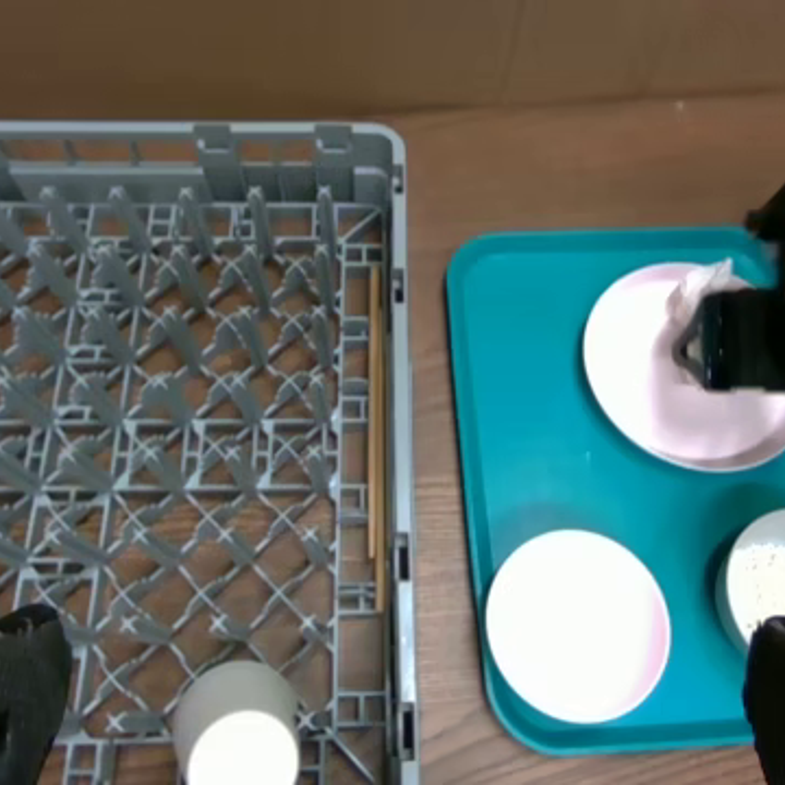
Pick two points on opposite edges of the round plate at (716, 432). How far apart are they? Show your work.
Physical span ≈ 17.9 cm
Opposite edges: (609, 287), (752, 466)
Span in pixels = √((752 - 609)² + (466 - 287)²) = 229 px
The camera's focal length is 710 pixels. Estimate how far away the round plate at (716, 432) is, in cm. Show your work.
Depth = focal length × physical span / span in pixels = 710 × 17.9 / 229 = 55.5 cm
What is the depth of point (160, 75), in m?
0.62
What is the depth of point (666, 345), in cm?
58.7
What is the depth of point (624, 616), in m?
0.47
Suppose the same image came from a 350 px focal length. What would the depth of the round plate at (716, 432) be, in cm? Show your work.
Depth = focal length × physical span / span in pixels = 350 × 17.9 / 229 = 27.4 cm
